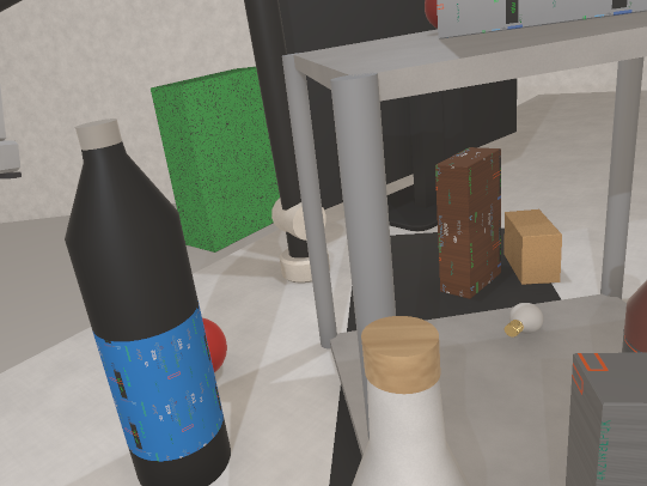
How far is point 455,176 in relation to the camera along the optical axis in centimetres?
65.2

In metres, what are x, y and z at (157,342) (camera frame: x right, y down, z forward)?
(-0.126, 0.075, 0.389)

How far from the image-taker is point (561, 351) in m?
0.568

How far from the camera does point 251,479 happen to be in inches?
17.94

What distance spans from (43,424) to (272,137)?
0.450 meters

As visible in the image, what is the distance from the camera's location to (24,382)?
0.616 metres

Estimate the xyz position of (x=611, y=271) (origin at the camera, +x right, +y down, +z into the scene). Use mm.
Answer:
(314, 31, 643)

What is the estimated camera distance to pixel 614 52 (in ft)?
0.826

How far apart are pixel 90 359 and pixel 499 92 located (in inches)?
35.98

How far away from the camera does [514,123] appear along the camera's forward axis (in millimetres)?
1182

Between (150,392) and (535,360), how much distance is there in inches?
14.64

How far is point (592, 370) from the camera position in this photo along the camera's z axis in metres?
0.262

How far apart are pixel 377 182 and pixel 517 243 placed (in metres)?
0.531

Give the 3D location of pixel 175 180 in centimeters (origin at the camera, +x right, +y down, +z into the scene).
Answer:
(-81.5, -34.4, 283.2)

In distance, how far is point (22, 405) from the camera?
574mm

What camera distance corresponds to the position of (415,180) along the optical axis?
99.7 cm

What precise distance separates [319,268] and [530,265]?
0.289 meters
